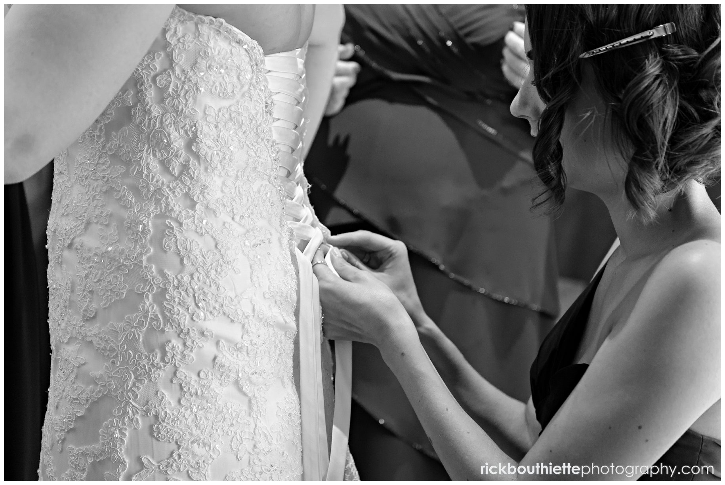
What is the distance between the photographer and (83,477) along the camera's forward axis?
2.27 feet

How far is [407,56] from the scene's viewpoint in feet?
5.14

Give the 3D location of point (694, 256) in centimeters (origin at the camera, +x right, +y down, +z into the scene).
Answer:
(36, 2, 71)

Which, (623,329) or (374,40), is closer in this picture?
(623,329)

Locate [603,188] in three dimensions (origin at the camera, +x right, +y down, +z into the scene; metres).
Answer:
(0.31, -0.07, 0.85)

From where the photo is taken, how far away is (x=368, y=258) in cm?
110

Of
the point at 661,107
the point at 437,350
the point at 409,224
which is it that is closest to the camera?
the point at 661,107

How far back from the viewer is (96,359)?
2.28ft

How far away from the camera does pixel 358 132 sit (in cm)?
157

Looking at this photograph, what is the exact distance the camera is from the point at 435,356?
110 cm

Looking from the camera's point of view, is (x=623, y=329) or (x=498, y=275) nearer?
(x=623, y=329)

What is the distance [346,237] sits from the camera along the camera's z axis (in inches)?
40.4

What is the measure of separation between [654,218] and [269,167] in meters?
0.48

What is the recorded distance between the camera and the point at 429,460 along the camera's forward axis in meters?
1.50

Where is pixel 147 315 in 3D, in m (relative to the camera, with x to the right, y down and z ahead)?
(-0.22, 0.08, 0.68)

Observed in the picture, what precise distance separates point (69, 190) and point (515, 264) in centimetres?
110

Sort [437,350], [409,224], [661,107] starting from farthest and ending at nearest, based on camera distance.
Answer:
[409,224], [437,350], [661,107]

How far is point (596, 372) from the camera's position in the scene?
2.39 ft

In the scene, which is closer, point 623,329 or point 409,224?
point 623,329

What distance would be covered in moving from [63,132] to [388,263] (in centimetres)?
58

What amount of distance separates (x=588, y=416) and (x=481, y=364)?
33.0 inches

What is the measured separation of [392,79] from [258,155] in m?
0.90

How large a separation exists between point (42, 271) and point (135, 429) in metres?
0.95
